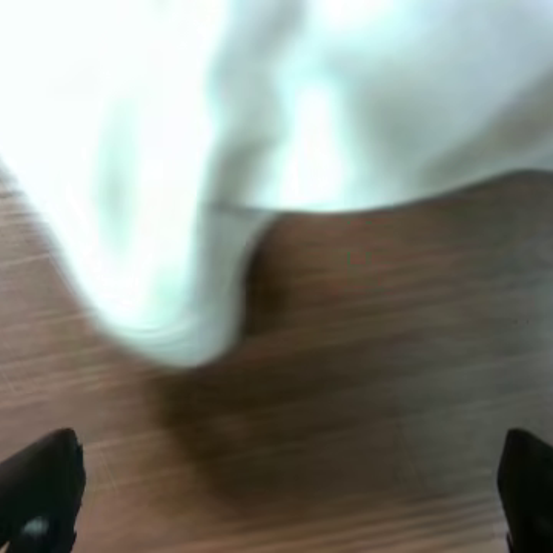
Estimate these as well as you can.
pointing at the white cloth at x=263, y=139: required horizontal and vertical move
You'd go 0.2 in to the left and 2.0 in up.
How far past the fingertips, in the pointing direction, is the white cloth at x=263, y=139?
1.5 in along the approach axis.
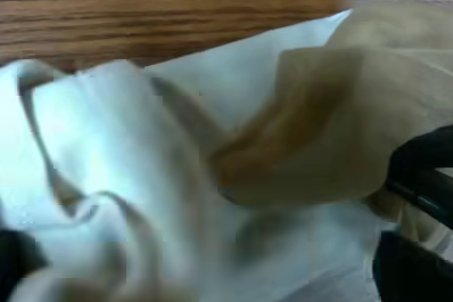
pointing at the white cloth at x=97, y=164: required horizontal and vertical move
You'd go 1.1 in to the left and 0.6 in up.
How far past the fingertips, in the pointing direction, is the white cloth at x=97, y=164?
0.7 in along the approach axis.
